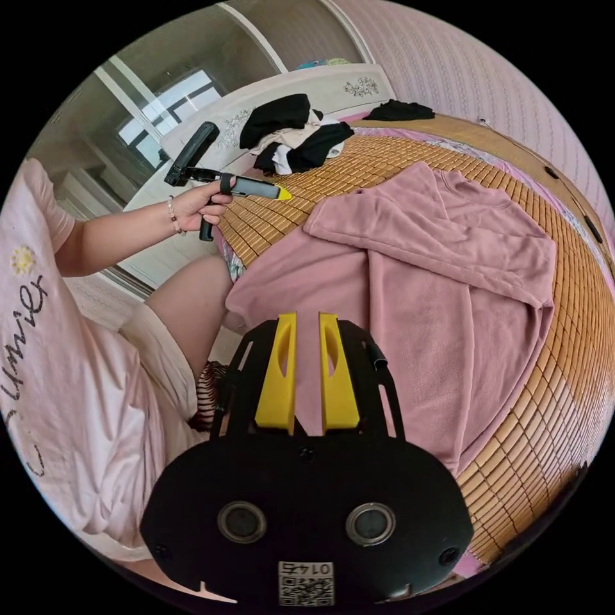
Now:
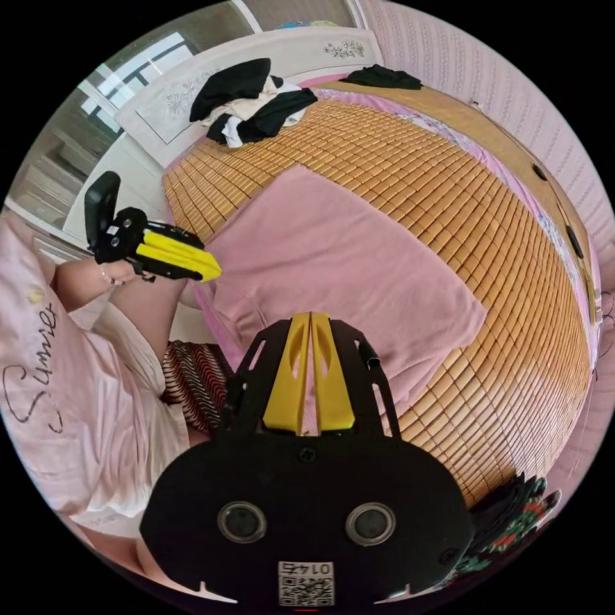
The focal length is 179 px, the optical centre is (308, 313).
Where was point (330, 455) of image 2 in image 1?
on the gripper
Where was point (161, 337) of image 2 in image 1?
[200, 354]
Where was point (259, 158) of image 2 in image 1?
[310, 183]
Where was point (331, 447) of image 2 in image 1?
on the gripper
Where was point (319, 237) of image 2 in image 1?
[391, 243]
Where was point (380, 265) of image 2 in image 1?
[457, 266]
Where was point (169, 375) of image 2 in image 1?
[204, 396]
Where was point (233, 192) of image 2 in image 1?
[289, 211]
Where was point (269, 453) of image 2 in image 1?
on the gripper
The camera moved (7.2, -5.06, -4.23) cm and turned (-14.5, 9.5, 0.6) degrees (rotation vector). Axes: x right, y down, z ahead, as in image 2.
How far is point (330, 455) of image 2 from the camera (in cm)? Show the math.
Match in image 1: it moves with the camera, so can't triangulate
Depth ≈ 4.4 cm
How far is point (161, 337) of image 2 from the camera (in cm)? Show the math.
Match in image 1: (200, 354)
Lens distortion: too large to triangulate
Depth ≈ 34.5 cm
